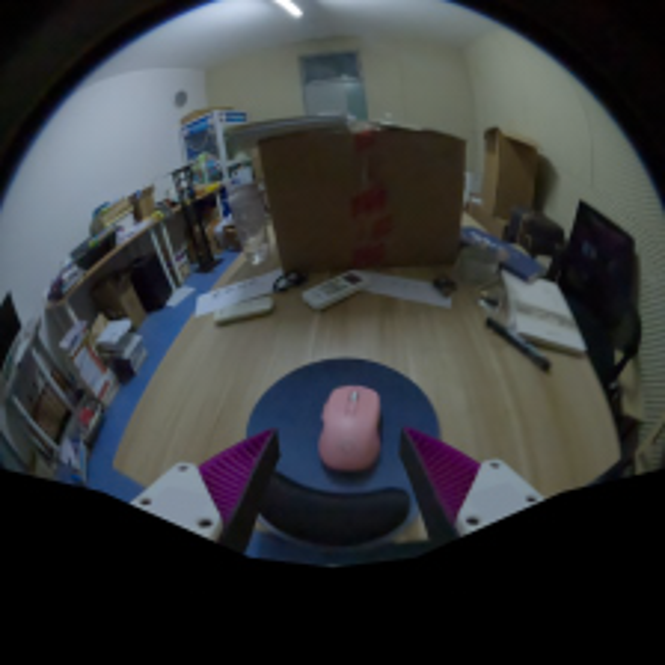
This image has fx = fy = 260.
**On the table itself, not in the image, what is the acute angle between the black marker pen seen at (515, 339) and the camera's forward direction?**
about 27°

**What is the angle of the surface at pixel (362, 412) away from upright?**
about 72°

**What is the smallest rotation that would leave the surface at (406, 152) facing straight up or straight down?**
about 88°

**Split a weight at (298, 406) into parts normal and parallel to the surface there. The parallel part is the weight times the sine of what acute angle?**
about 1°

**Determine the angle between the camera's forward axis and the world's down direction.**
about 49°

